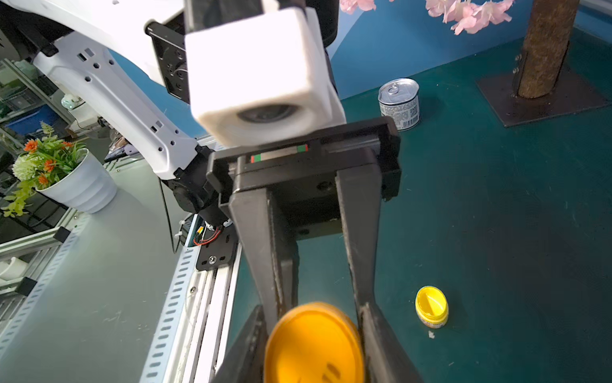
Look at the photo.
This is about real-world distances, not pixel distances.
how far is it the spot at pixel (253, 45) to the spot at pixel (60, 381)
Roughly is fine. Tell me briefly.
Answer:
~0.63 metres
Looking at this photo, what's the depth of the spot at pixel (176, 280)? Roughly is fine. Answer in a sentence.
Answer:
The depth is 0.49 metres.
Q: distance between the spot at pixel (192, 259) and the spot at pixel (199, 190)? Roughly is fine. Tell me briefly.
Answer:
Roughly 0.14 metres.
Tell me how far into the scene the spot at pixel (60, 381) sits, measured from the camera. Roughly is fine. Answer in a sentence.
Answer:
That's 0.45 metres.
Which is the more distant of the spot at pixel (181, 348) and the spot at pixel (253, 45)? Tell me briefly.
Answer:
The spot at pixel (181, 348), I'd say.
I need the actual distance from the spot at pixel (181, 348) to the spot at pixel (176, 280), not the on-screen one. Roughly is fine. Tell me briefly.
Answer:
Estimated: 0.11 metres.
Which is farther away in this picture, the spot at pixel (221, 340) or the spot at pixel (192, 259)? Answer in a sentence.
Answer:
My answer is the spot at pixel (192, 259).
